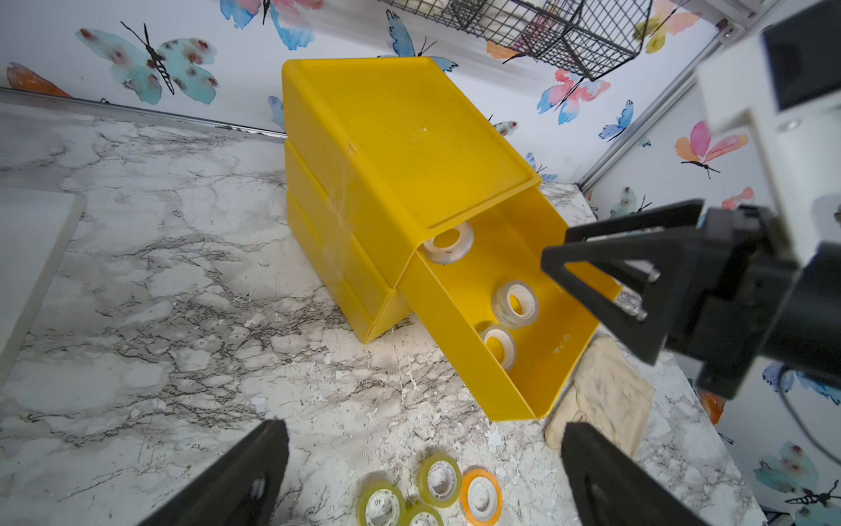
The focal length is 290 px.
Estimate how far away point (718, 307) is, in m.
0.12
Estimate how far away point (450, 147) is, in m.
0.29
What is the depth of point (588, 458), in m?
0.08
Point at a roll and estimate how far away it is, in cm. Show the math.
Location: (439, 474)
Opposite edges: (418, 480), (461, 480)
Size in pixels = 461 - 418 = 43 px
Physical size ~ 5.1 cm
Distance from the camera = focal length * physical size / size in pixels = 290 * 5.1 / 43 = 34.4 cm
